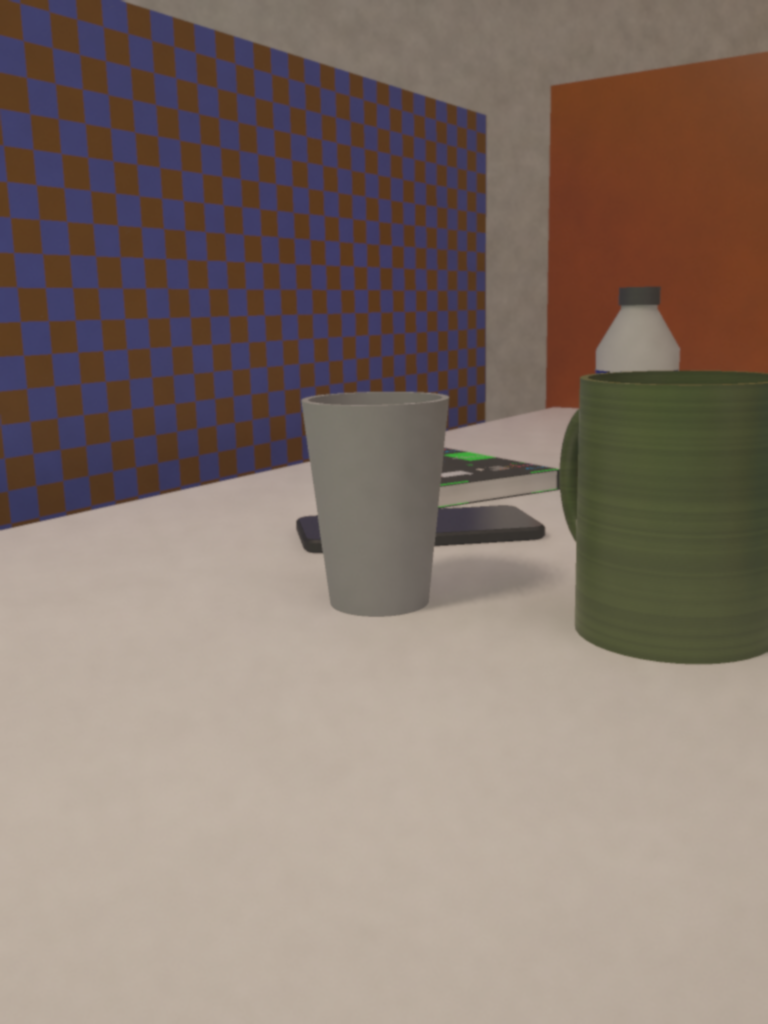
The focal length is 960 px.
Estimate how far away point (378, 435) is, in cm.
40.9
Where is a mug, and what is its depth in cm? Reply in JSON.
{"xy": [670, 514], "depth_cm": 36.1}
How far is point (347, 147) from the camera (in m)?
1.07
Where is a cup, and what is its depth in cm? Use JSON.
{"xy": [377, 495], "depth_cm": 41.8}
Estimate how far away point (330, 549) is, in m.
0.44
